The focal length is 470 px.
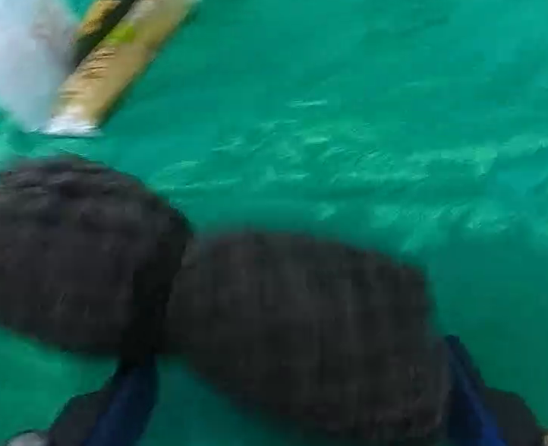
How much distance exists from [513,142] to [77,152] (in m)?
0.185

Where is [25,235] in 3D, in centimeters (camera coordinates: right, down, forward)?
(-6.3, 0.3, 10.7)

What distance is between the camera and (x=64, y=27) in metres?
0.228

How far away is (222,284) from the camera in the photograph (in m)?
0.103

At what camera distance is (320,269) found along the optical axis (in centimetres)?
10.5

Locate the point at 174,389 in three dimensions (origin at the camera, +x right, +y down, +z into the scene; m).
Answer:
(-0.031, 0.052, 0.138)

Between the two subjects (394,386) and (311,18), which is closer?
(394,386)

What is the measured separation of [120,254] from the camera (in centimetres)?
10.5

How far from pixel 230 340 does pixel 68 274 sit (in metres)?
0.042

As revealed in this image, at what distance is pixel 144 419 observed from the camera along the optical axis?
10.4 cm

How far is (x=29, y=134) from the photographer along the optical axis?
234 mm

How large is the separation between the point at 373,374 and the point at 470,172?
74mm

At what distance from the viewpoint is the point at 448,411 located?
104 mm

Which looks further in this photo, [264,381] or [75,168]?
[75,168]

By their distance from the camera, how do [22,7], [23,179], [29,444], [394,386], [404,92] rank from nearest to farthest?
[29,444] < [394,386] < [23,179] < [404,92] < [22,7]

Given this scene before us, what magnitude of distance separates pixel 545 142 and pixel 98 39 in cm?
20.5

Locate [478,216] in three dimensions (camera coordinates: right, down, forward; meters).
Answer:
(0.060, -0.002, 0.128)

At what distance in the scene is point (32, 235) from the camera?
0.107 metres

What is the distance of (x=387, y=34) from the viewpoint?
17.7 cm

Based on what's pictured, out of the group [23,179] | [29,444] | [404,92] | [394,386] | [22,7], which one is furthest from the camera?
[22,7]

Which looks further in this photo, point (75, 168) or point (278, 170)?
point (278, 170)

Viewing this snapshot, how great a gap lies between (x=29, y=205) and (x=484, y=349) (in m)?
0.126
